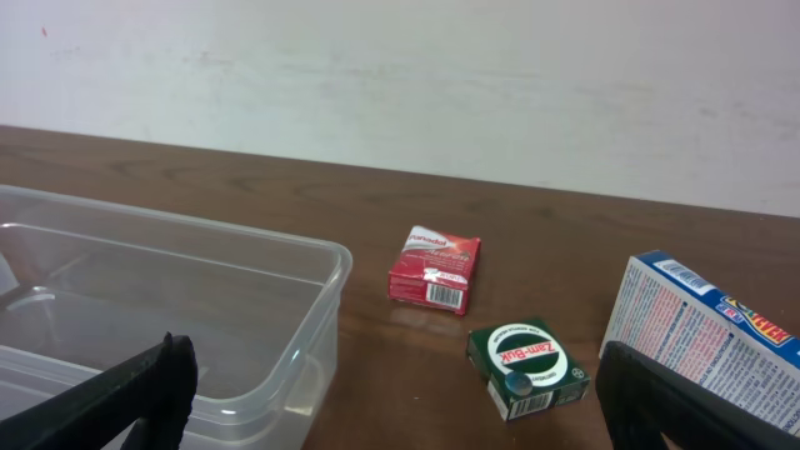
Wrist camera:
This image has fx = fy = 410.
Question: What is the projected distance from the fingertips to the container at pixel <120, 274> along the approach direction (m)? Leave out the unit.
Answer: 0.206

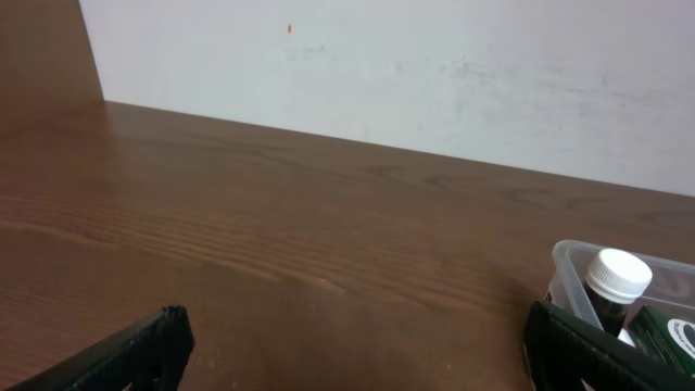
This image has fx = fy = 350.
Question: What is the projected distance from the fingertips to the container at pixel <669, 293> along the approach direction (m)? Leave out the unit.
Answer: 0.129

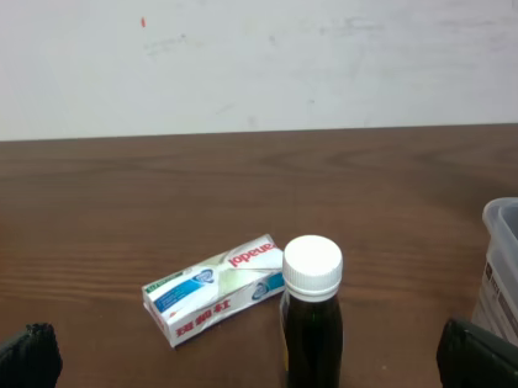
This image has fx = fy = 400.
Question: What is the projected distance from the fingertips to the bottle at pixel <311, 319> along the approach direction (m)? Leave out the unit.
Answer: 0.082

